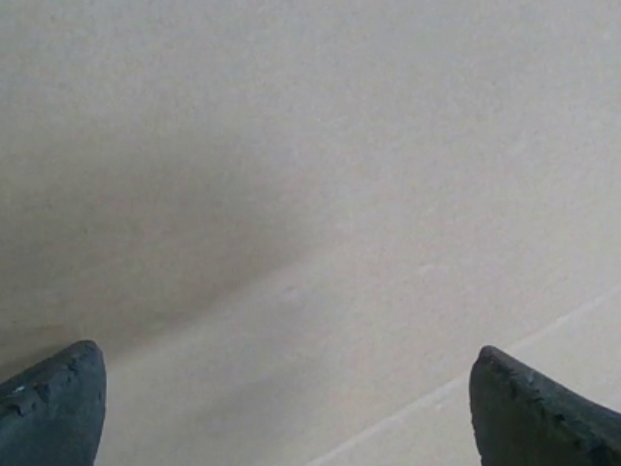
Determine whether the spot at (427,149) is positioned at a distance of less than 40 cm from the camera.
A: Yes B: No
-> A
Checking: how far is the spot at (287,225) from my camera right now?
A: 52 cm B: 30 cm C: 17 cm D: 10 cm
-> C
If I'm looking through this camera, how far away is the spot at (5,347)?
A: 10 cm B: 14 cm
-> B
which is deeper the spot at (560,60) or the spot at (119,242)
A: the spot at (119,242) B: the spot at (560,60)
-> B
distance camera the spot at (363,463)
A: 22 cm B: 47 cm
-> A
